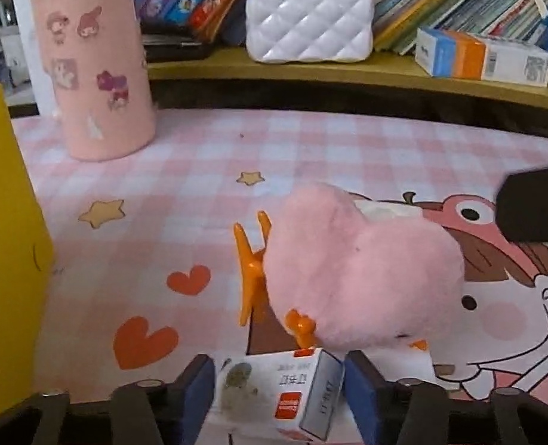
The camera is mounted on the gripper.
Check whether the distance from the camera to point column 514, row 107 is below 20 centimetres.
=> No.
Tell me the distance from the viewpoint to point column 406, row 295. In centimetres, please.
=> About 14.2 centimetres.
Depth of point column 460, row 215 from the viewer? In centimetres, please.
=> About 28.5 centimetres.
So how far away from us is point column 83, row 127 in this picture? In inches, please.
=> About 13.2 inches.
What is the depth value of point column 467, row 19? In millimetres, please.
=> About 413 millimetres.
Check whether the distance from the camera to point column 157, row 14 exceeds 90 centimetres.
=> No.
